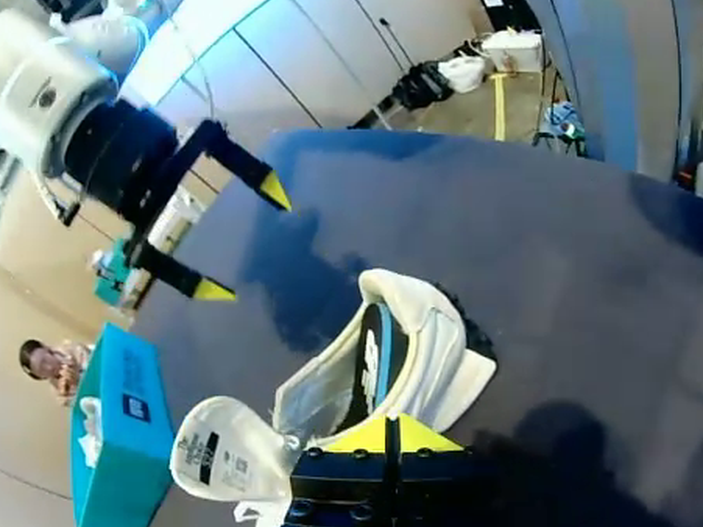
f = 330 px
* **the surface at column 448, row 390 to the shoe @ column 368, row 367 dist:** 6 cm
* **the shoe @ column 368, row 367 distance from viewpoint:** 22 cm
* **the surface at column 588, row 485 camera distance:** 14 cm
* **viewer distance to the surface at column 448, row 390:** 22 cm
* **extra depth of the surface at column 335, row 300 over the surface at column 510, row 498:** 22 cm
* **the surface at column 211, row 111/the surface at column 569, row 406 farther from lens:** the surface at column 211, row 111
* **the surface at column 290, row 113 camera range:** 203 cm
